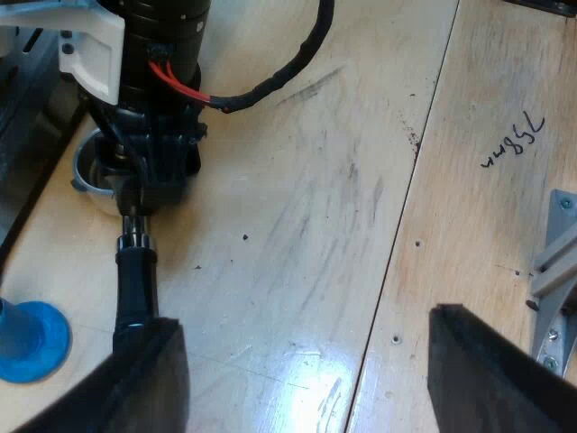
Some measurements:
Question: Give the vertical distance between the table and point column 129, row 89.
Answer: It's 12.9 cm up.

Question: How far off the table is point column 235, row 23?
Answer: It's 0.0 cm up.

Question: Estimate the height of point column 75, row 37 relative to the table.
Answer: Its height is 14.7 cm.

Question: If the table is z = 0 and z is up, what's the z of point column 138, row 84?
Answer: Its height is 13.1 cm.

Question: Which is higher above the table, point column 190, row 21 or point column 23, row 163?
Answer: Point column 190, row 21 is higher.

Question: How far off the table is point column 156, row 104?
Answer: It's 11.9 cm up.

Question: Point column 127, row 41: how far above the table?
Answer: Its height is 15.5 cm.

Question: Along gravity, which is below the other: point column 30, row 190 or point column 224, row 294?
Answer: Point column 224, row 294 is lower.

